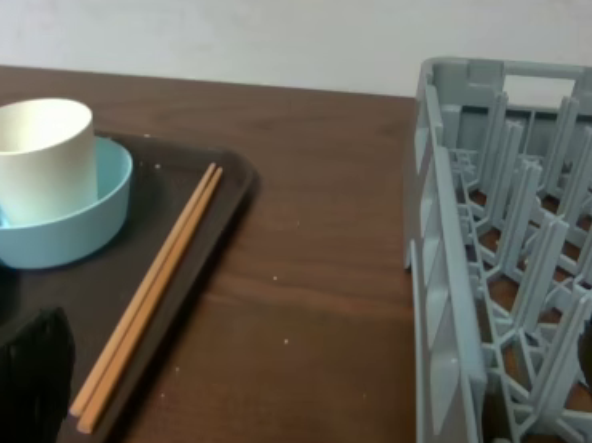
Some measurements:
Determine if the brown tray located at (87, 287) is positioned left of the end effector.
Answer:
Yes.
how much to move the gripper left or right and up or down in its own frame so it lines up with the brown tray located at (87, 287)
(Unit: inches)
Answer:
Left by 5.9 in, down by 5.6 in.
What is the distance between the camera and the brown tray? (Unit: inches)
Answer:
13.0 in.
